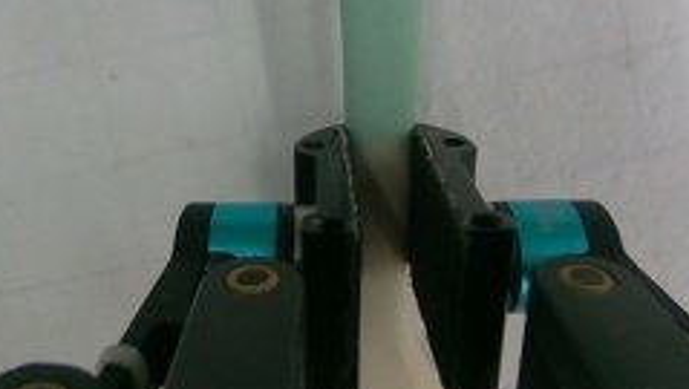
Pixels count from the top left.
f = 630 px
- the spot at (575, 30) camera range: 11 cm.
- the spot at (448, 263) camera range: 8 cm.
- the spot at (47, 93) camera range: 11 cm.
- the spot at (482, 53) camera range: 11 cm.
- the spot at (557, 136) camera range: 12 cm.
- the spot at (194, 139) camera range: 11 cm.
